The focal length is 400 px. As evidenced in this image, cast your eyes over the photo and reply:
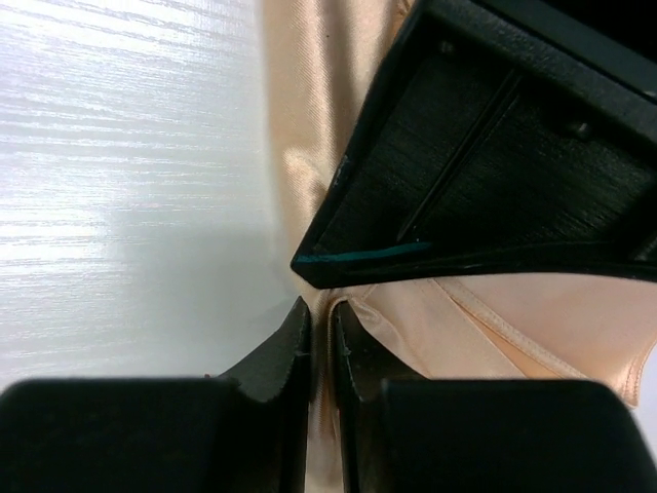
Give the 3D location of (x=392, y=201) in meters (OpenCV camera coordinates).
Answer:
(0.016, -0.011, 0.098)

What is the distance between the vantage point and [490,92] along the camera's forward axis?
7.6 cm

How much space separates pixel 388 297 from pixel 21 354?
12.5 centimetres

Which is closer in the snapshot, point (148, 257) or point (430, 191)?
point (430, 191)

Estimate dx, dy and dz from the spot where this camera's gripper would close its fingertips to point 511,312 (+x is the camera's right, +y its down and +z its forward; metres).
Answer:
(0.091, 0.011, 0.043)

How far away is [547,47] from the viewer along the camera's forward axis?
6.2 centimetres

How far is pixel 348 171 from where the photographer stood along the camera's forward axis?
3.90 inches

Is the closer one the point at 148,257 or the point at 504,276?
the point at 148,257

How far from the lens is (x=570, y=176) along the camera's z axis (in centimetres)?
7.7

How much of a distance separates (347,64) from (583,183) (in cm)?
8.8

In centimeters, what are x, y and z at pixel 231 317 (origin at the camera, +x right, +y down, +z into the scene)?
(-3.4, 2.5, 14.5)

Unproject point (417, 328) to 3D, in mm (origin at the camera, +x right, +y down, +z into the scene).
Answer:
(39, 34, 171)

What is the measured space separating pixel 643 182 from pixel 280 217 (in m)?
0.102

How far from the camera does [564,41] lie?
61 millimetres

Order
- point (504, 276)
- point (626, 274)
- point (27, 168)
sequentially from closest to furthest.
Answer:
point (626, 274) < point (27, 168) < point (504, 276)

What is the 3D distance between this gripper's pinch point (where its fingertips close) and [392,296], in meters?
0.030

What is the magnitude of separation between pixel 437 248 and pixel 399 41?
45 millimetres

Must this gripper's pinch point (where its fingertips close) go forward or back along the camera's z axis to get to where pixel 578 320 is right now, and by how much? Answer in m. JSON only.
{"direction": "forward", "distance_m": 0.059}

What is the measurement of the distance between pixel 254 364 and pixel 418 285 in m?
0.094

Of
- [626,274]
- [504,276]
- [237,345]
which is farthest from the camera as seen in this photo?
[504,276]

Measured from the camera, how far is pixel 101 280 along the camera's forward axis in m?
0.126

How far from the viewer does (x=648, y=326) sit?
0.737 feet

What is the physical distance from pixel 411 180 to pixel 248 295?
0.078 m

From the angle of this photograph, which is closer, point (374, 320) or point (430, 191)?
point (430, 191)

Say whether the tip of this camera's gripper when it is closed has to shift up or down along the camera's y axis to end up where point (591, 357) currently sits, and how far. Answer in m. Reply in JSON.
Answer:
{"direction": "down", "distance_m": 0.040}

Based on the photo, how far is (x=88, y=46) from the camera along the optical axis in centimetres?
11.2

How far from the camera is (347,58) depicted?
0.443 ft
